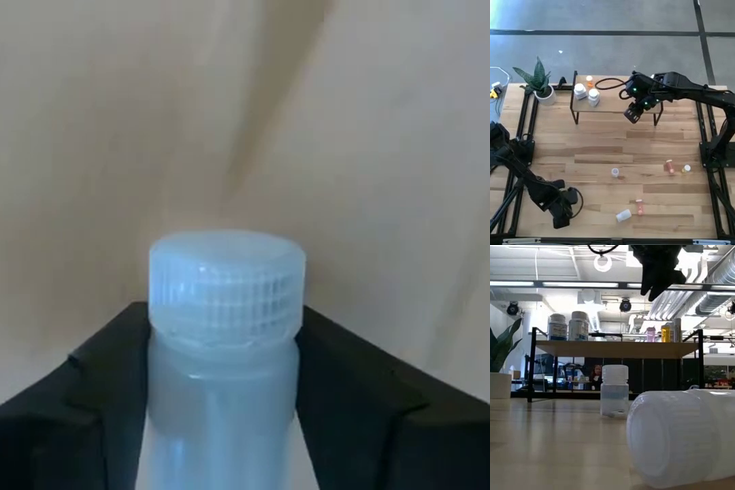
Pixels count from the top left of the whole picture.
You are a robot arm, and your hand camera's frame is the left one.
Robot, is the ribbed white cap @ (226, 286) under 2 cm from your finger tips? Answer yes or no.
No

